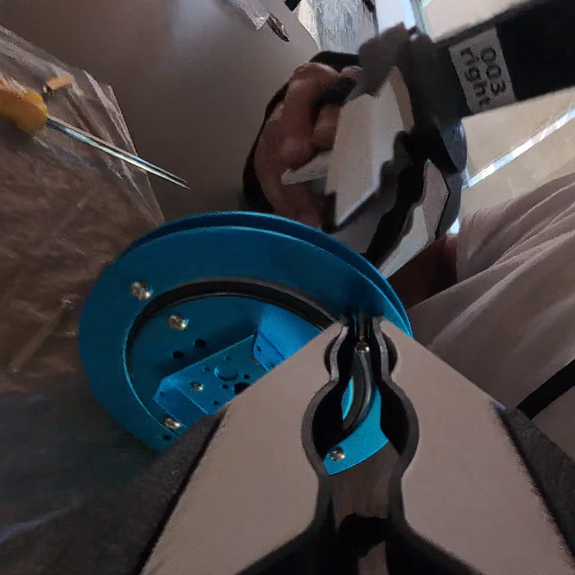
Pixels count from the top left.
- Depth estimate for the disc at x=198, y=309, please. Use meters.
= 0.157
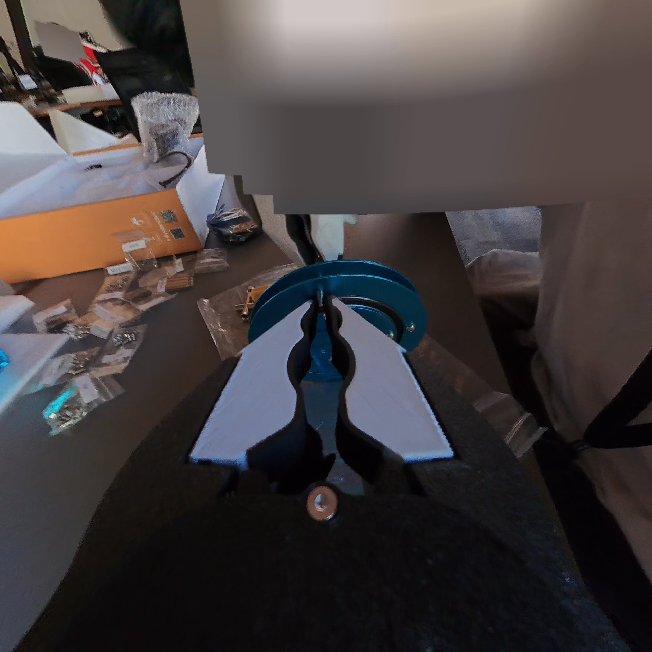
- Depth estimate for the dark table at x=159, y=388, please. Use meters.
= 0.250
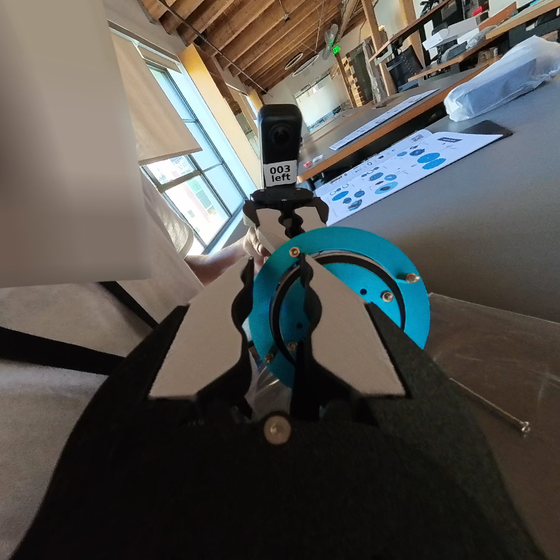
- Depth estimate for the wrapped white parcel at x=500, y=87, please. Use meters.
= 0.442
